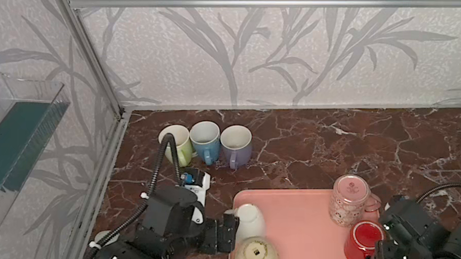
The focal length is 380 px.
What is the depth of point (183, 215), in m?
0.547
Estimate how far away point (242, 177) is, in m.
1.076
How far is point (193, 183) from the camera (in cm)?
64.5
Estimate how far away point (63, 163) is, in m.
0.999
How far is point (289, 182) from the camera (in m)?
1.061
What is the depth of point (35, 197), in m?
0.885
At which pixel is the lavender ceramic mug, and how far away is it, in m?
(237, 140), 1.085 m
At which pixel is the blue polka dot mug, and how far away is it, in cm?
(204, 135), 107.7 cm
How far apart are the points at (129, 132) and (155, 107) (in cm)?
13.4
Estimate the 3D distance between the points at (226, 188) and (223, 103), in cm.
34.3
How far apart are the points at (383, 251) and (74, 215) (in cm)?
83.7
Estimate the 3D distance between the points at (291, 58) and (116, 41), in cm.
51.0
